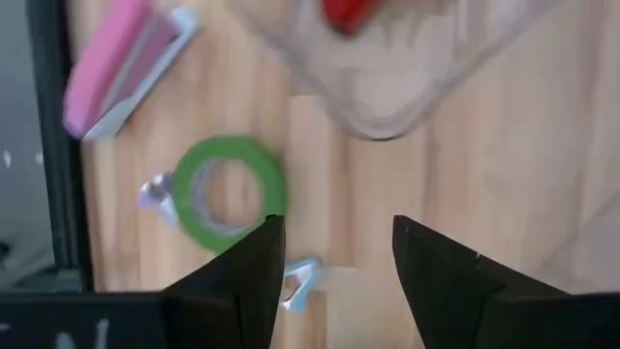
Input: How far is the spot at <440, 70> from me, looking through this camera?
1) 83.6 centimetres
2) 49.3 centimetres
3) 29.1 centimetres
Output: 3
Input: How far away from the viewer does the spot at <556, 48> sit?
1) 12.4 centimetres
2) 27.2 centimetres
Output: 2
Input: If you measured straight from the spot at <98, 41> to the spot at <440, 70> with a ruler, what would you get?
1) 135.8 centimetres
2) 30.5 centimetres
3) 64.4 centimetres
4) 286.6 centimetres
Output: 2
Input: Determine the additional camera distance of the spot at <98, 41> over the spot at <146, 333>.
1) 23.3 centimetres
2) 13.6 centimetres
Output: 1
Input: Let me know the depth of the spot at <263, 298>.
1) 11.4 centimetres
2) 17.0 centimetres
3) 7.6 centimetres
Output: 3
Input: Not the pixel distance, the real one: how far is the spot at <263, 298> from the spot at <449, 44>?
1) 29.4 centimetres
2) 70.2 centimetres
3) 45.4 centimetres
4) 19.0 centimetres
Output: 1
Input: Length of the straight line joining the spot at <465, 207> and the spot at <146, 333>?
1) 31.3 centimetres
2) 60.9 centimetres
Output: 1
